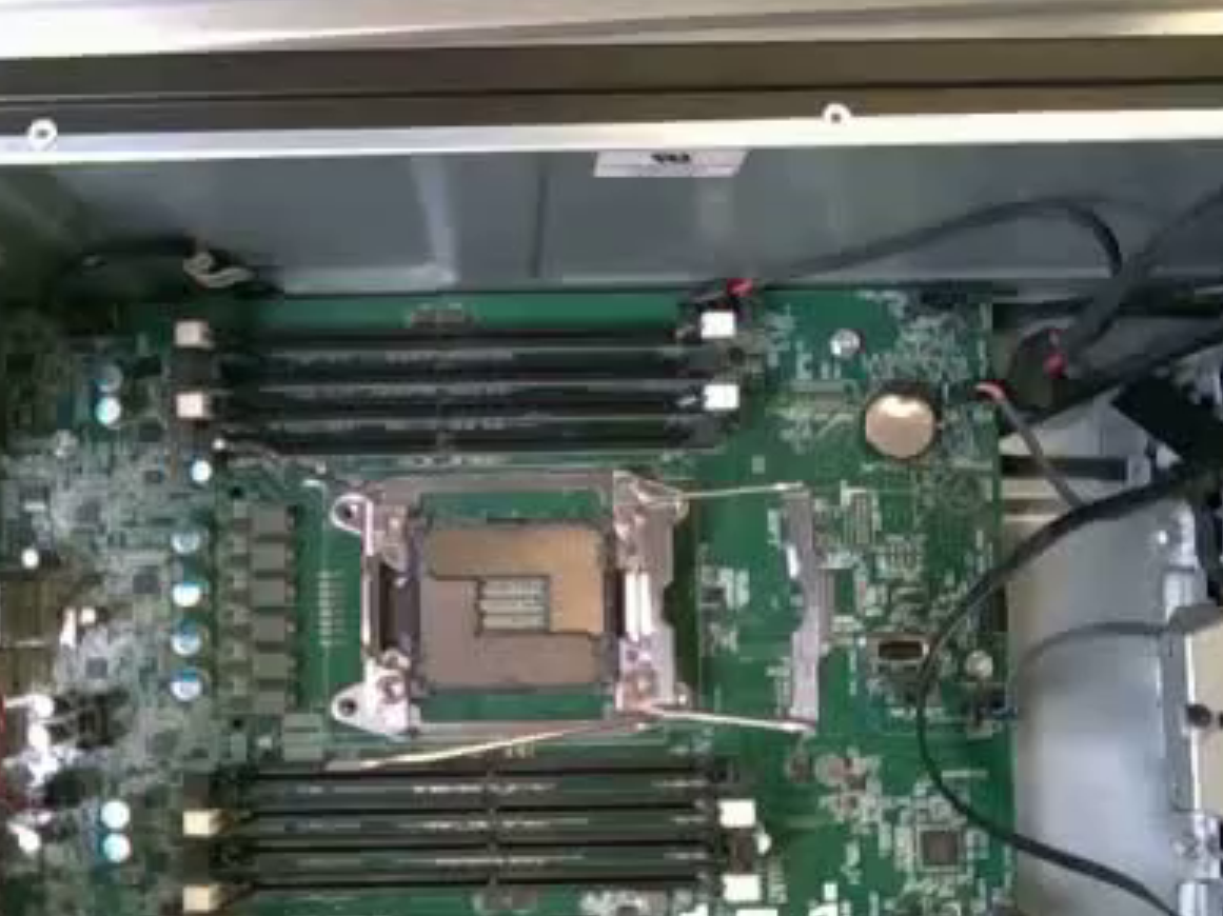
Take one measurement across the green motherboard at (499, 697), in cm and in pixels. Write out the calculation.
True span ≈ 25.1 cm
Opposite edges: (39, 744), (925, 655)
Apparent span = sqrt((925 - 39)^2 + (744 - 655)^2) = 890 px
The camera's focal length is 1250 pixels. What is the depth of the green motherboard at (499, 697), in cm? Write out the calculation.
Depth = focal length * true span / apparent span = 1250 * 25.1 / 890 = 35.3 cm
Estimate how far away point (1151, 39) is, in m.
0.22
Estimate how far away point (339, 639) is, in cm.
35.9
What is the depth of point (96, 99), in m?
0.22
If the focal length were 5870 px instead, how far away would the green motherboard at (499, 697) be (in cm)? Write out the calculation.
Depth = focal length * true span / apparent span = 5870 * 25.1 / 890 = 165.5 cm
